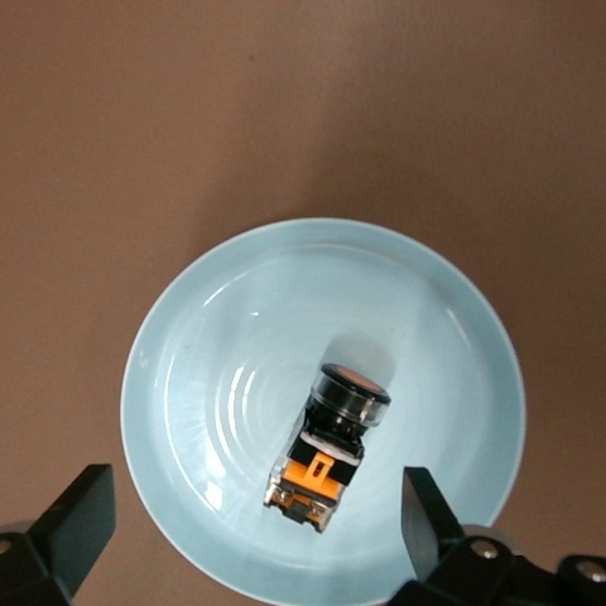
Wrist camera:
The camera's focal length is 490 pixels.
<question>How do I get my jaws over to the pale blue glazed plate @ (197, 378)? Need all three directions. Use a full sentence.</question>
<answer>For the tool tip to get to the pale blue glazed plate @ (197, 378), move it 3 centimetres to the left, 2 centimetres up and 8 centimetres forward.</answer>
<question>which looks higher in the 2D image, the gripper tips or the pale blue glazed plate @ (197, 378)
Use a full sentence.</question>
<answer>In the 2D image, the pale blue glazed plate @ (197, 378) appears higher than the gripper tips.</answer>
